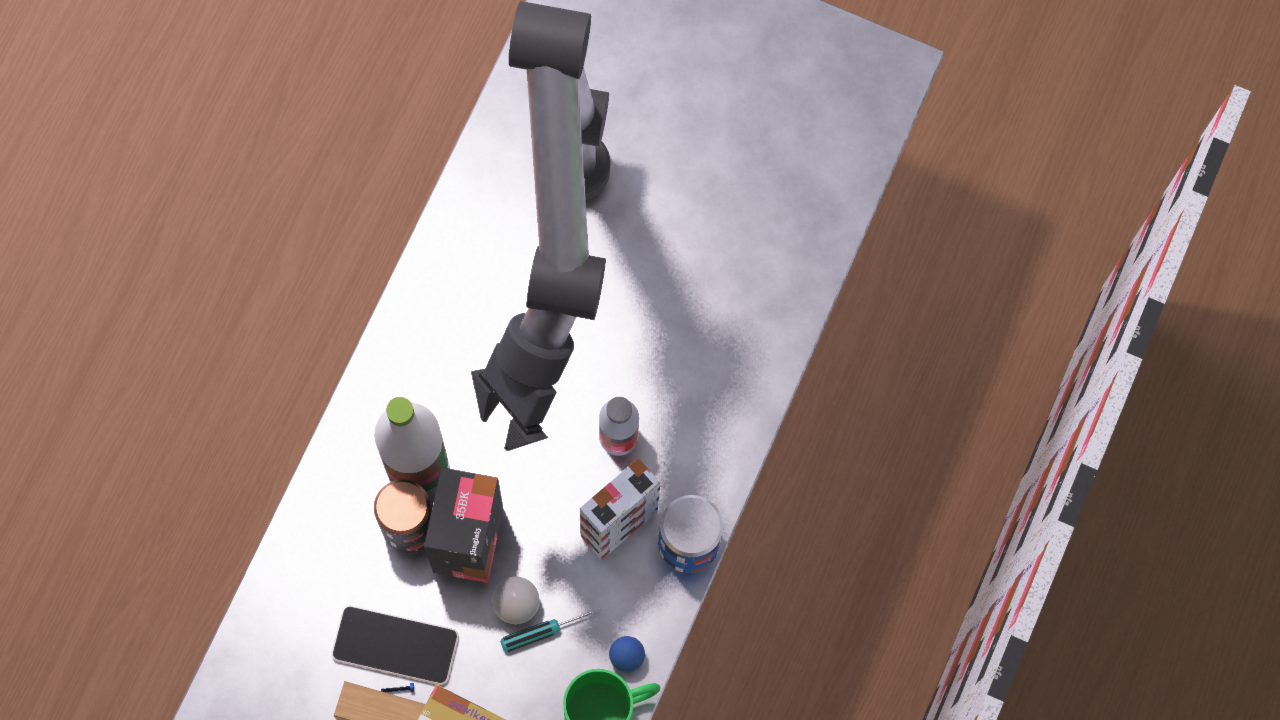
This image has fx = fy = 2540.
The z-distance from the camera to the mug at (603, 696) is 9.9 ft.
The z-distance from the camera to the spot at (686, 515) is 9.7 ft.
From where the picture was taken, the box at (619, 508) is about 9.5 ft away.
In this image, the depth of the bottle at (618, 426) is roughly 9.8 ft.
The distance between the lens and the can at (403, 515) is 9.7 ft.
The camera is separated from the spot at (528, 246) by 10.4 ft.
